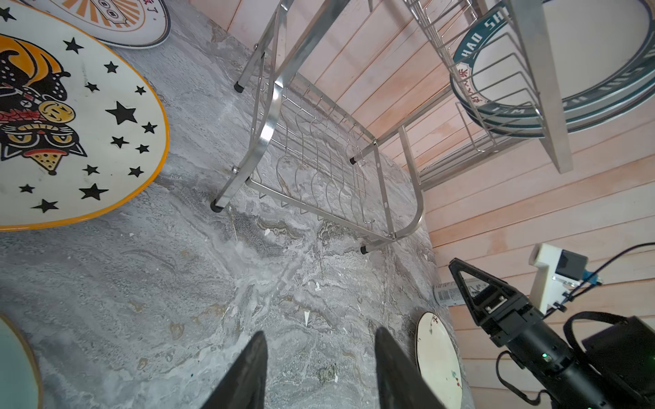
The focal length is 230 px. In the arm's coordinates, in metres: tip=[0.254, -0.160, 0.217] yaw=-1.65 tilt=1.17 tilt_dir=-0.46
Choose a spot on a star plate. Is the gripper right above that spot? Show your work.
Star plate: at (89, 134)
Spot straight below the gripper: (179, 358)
Error right in the image ≈ -0.141 m
Error up in the image ≈ 0.182 m
Image right, in the arm's axes = (cos(yaw), sin(yaw)) = (cos(-1.65), sin(-1.65)) = (-0.079, -0.997)
Image up, in the arm's axes = (-sin(yaw), cos(yaw)) = (0.997, -0.079)
Move = error right × image right + error up × image up = -0.141 × (-0.079, -0.997) + 0.182 × (0.997, -0.079) = (0.193, 0.126) m
New position = tip + move = (0.254, -0.160) + (0.193, 0.126) = (0.447, -0.034) m
Length of the move = √(0.193² + 0.126²) = 0.230 m
Lined up (within 0.02 m)? 0.230 ≥ 0.02, so no
